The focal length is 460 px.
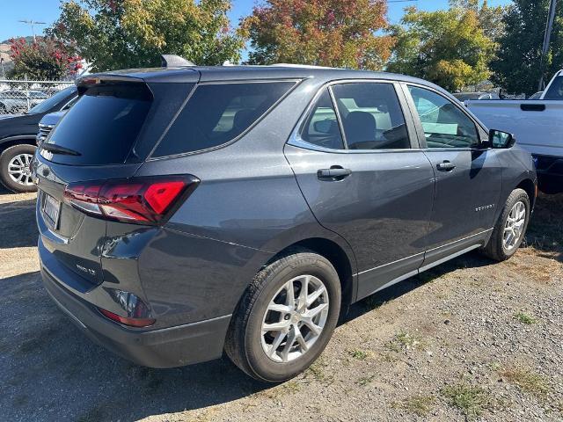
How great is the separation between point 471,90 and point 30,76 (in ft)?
103

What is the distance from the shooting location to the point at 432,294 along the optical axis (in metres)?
4.03

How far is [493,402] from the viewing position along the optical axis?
268 centimetres

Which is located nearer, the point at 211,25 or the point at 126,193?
the point at 126,193

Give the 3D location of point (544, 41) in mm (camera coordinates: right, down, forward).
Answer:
(11897, -7647, 20797)

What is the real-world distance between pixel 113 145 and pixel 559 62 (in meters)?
26.6

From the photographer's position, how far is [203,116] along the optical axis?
2.43 meters

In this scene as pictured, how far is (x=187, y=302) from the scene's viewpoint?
7.57 feet

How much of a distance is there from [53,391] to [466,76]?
3103 cm

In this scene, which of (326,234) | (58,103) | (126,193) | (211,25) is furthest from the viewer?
(211,25)

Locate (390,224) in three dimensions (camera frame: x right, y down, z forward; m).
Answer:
(0.75, 0.09, 3.18)

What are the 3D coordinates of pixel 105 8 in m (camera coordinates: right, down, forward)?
(-4.01, -4.61, 10.46)

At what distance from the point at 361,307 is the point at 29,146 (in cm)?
638

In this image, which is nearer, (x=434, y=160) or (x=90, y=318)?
(x=90, y=318)

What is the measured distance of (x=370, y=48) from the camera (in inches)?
864

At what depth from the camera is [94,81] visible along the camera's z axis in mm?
2824

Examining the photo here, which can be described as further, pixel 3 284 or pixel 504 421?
pixel 3 284

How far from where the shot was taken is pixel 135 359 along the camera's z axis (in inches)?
91.7

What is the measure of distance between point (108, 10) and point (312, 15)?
10.9 metres

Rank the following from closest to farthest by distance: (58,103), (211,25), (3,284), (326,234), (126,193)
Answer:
(126,193) → (326,234) → (3,284) → (58,103) → (211,25)

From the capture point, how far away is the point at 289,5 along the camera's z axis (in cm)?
1917

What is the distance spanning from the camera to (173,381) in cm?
289

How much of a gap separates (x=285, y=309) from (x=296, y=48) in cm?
1788
